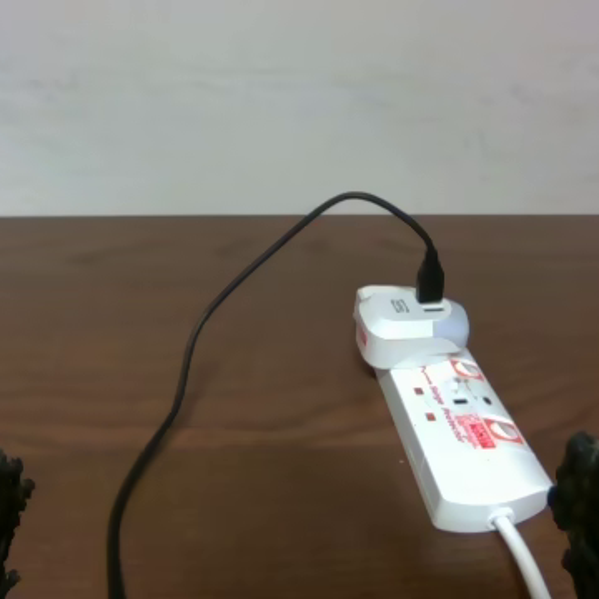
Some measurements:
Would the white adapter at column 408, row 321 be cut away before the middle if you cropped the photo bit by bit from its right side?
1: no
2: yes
2
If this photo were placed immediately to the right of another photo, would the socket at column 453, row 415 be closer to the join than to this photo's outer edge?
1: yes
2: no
2
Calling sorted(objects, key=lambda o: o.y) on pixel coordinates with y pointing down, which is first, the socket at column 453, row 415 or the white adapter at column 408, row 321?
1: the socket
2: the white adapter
2
